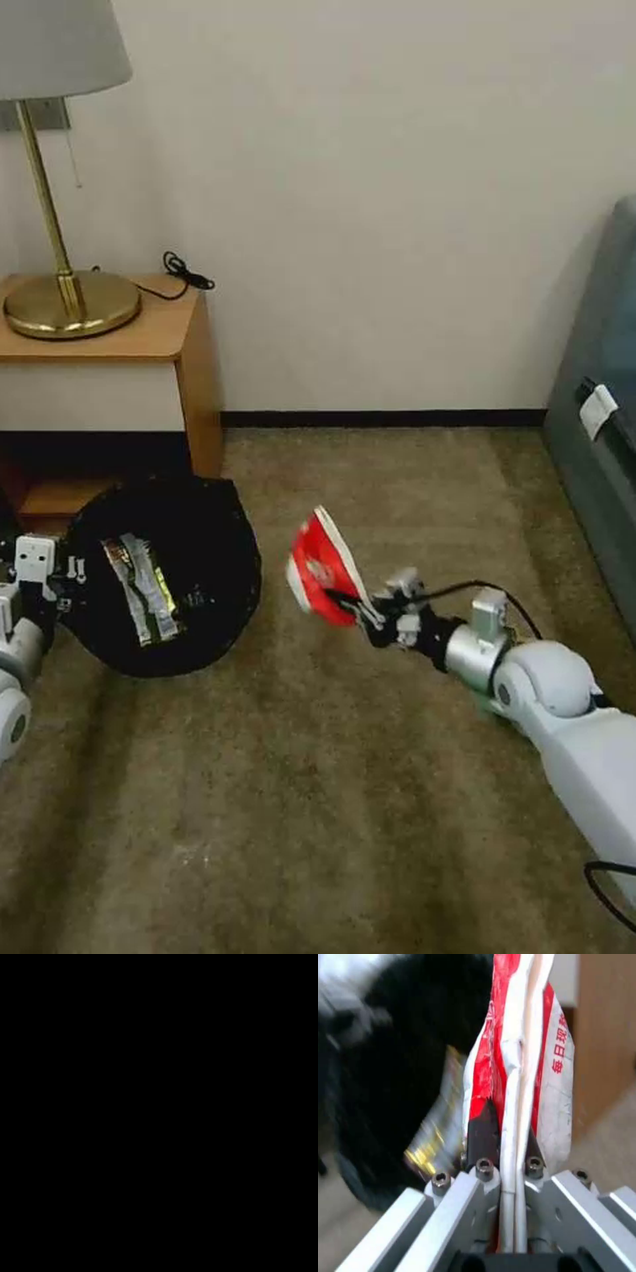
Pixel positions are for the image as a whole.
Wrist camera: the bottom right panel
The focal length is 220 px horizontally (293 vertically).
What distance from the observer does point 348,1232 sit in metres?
0.551

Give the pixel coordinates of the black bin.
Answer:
(396, 1063)

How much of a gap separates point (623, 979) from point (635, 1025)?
0.133m

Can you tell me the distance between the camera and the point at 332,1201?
2.107 ft

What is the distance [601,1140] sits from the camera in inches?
23.60

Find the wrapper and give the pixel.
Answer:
(436, 1140)

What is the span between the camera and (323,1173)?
0.745m

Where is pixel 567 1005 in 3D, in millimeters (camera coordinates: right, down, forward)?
(202, -182, 481)

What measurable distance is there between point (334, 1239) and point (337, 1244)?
24 mm

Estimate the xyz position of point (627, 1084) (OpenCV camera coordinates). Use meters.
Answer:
(0.446, -0.063, 0.633)

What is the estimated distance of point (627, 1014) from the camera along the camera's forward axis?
1.770ft

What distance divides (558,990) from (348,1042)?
43.6 centimetres

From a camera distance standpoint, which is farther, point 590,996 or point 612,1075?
point 612,1075

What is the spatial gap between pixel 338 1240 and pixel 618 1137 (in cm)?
77.4

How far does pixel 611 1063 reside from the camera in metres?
0.556

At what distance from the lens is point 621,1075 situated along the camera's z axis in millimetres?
599

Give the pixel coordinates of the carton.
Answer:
(522,1052)

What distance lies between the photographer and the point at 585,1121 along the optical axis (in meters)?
0.557
